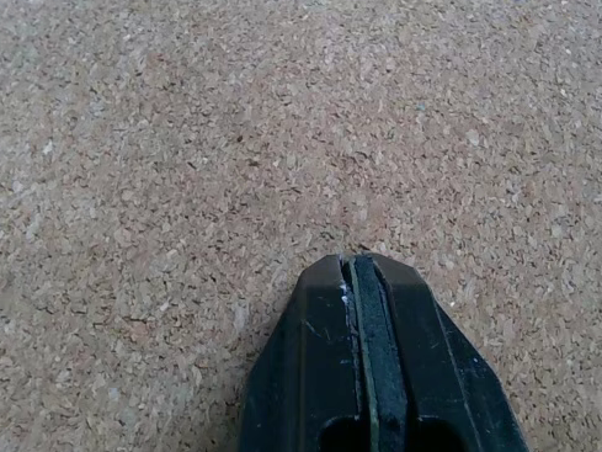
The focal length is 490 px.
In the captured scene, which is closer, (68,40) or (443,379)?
(443,379)

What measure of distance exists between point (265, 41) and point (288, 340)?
0.092 m

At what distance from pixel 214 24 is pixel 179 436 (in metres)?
0.107

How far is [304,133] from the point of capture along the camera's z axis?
0.122m

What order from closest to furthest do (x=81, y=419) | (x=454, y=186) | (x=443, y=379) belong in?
(x=443, y=379)
(x=81, y=419)
(x=454, y=186)

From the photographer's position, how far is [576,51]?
0.134m

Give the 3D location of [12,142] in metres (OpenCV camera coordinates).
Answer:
(-0.071, -0.021, 0.120)

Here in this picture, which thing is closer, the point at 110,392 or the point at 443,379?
the point at 443,379

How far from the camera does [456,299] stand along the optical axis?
0.342ft

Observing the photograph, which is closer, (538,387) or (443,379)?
(443,379)

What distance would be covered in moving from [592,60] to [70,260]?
0.474 feet

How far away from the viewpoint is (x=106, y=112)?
4.88 inches

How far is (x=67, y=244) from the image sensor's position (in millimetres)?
109

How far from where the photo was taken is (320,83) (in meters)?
0.128

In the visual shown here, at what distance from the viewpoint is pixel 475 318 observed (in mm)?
103

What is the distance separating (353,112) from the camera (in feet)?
0.409

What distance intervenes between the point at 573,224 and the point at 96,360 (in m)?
0.109

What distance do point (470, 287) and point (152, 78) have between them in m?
0.095

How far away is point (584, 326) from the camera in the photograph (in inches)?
4.01

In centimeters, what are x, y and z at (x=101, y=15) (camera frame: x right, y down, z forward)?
(-5.7, -6.0, 13.8)

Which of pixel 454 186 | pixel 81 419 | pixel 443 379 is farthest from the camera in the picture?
pixel 454 186

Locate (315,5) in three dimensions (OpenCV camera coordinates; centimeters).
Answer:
(0.4, -6.4, 14.0)

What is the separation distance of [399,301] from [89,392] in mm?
65
